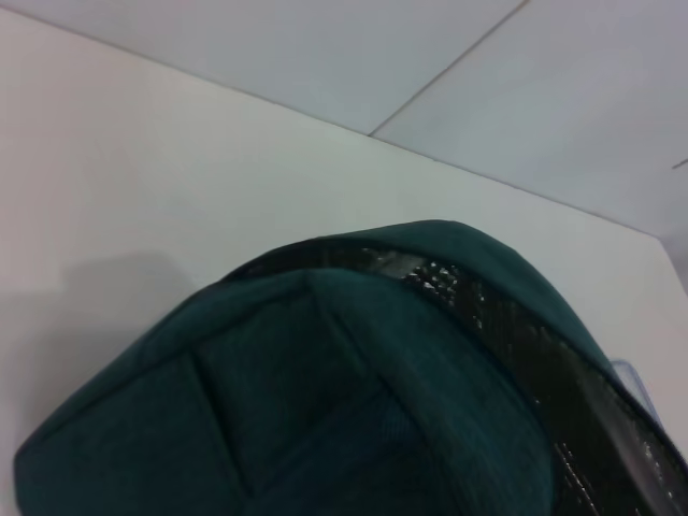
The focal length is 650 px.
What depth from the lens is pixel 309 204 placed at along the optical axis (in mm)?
451

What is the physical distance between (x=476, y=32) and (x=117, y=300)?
0.299 metres

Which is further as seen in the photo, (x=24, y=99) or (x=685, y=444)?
(x=685, y=444)

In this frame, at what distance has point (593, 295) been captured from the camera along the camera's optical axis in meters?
0.702

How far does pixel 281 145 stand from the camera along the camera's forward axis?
46.1cm

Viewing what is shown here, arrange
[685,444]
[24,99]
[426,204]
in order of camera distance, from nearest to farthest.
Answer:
[24,99]
[426,204]
[685,444]

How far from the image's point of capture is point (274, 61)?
44.1cm

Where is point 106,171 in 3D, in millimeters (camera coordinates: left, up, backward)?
(123, 48, -351)

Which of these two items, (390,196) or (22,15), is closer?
(22,15)

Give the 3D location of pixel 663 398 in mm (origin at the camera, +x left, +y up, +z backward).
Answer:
(-346, -145, -701)

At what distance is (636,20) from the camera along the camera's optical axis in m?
0.474

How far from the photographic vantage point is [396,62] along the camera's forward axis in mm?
466

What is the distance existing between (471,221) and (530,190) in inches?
5.73

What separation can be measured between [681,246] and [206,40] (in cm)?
81.9

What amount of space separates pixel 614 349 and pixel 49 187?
0.562 m

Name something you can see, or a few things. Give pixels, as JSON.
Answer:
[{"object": "bag", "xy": [324, 409]}]

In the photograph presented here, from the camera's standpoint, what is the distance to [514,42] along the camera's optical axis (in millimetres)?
470

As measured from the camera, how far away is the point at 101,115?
1.202 ft
